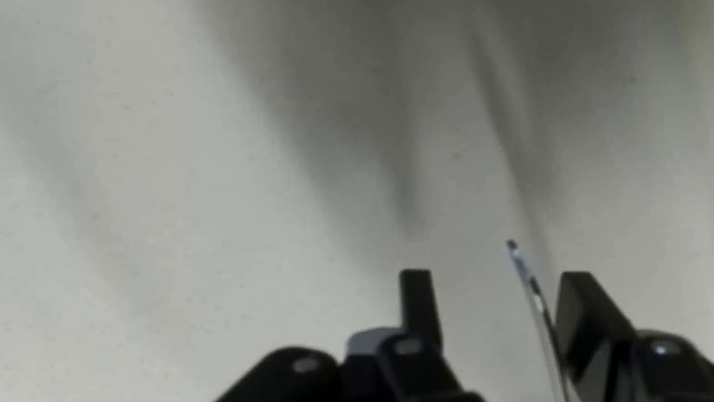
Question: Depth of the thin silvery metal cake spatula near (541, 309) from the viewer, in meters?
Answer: Around 0.211 meters

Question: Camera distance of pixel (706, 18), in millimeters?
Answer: Around 216 millimeters

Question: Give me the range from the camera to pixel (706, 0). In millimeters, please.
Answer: Around 215 millimeters

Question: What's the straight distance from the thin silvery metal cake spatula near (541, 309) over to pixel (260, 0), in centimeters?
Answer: Around 12.2 centimeters

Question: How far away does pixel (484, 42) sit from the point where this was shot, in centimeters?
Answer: Around 20.1 centimeters

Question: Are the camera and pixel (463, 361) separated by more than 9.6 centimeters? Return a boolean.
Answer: True

